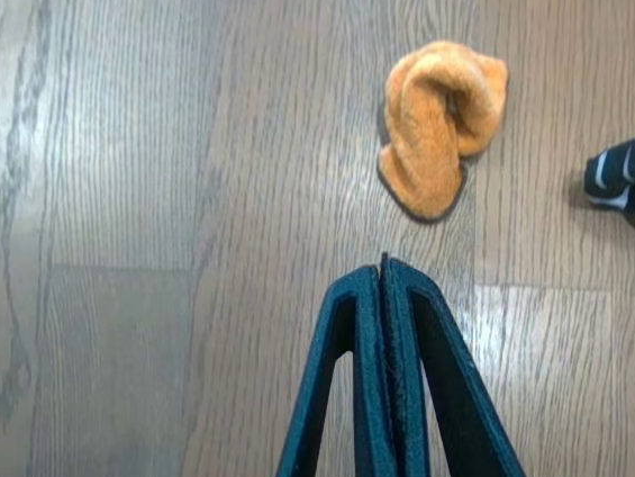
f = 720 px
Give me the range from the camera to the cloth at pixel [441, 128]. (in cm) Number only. 62.0
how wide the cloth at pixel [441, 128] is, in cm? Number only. 9.9
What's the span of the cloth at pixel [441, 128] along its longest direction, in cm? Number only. 14.7
